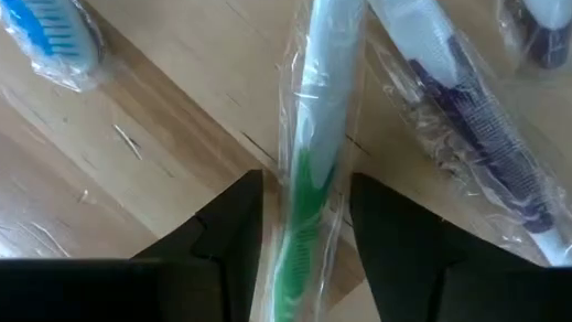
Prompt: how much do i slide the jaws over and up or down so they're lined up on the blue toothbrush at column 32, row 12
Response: left 7.5 cm; up 5.3 cm

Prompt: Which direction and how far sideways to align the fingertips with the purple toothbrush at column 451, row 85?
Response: right 3.7 cm

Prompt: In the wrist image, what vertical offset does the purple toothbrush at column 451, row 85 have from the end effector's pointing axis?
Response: up 3.5 cm

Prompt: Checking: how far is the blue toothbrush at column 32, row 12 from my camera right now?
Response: 9.4 cm

